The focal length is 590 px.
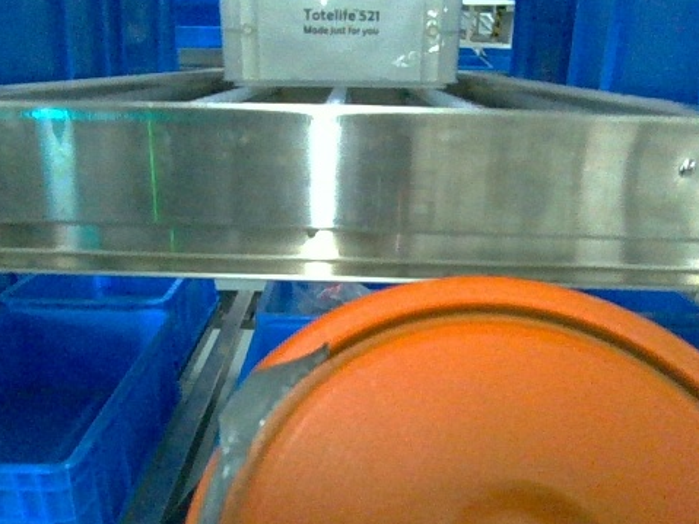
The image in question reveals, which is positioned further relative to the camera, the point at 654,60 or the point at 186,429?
the point at 186,429

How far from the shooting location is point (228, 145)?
12.52 inches

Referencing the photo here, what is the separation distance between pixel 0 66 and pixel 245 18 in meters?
0.473

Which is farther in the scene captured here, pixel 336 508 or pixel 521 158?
pixel 521 158

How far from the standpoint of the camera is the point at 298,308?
3.389 feet

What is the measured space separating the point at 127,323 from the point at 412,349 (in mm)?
958

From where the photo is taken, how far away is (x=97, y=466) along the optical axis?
2.130 ft

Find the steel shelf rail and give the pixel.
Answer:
(321, 190)

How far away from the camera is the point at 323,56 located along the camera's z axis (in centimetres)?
93.6

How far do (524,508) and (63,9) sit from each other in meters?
0.693

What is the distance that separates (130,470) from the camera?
75.4 cm

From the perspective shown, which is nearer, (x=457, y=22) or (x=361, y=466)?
(x=361, y=466)

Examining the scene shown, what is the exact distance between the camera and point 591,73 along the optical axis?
67.6 centimetres

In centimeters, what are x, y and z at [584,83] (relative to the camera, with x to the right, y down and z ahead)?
(27.1, -20.5, 69.3)

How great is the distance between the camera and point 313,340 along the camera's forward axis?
10.2 cm

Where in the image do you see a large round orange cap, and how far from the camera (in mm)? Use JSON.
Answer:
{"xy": [495, 495], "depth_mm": 86}

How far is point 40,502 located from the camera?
23.40 inches

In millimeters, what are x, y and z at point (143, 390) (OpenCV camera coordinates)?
(-294, 184, 819)

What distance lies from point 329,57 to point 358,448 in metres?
0.918
